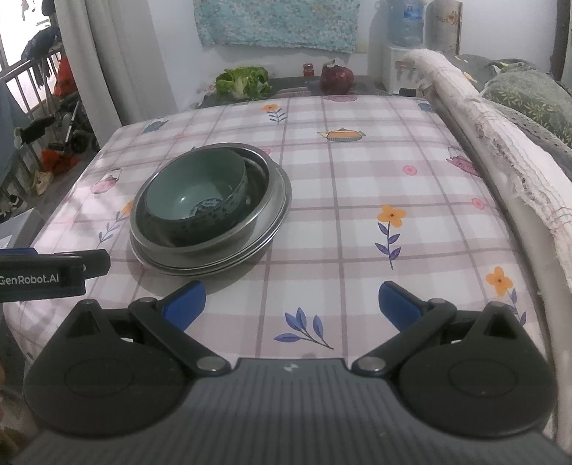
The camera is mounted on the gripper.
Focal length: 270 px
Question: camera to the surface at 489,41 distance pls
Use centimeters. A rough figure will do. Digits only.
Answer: 125

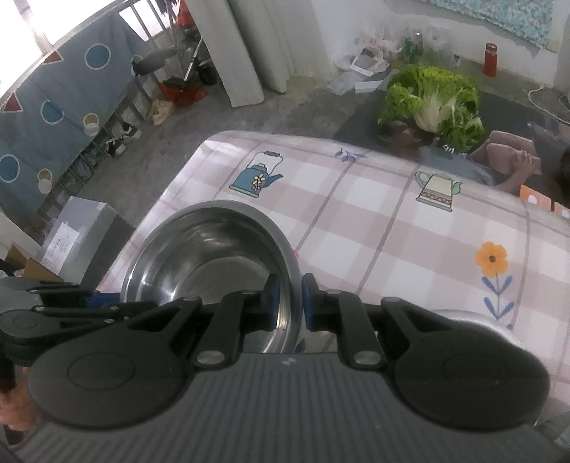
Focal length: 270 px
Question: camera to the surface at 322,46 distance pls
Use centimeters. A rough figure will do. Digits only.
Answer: 124

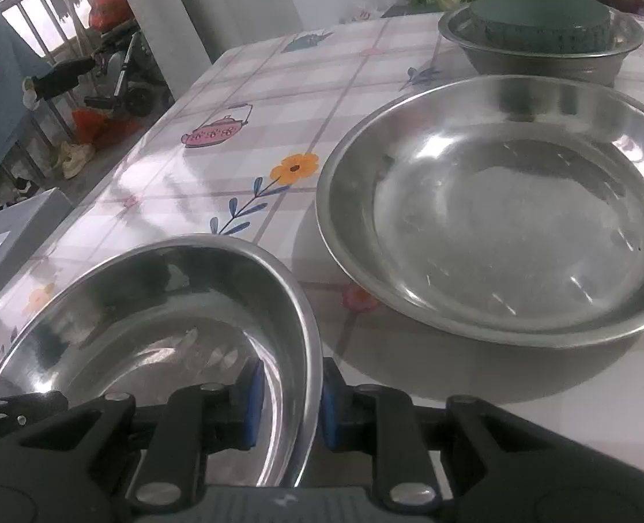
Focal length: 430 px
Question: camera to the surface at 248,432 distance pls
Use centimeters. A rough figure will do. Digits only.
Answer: 9

